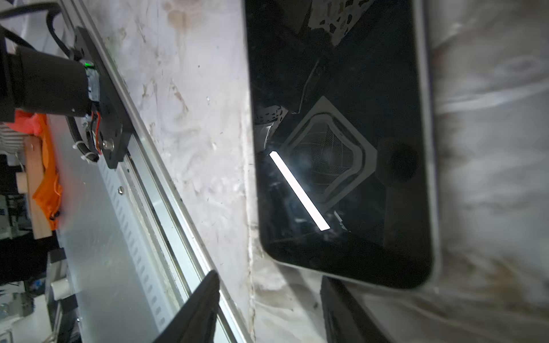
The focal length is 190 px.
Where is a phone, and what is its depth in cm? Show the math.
Pixel: (363, 236)
Edges: (255, 148), (432, 137)
Size in pixels = √((432 - 255)² + (148 - 137)²) = 177 px
Real size ≈ 8.2 cm
Depth = focal length × real size / size in pixels = 190 × 8.2 / 177 = 8.8 cm
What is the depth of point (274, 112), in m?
0.106
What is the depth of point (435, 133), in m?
0.070
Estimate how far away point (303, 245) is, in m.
0.104
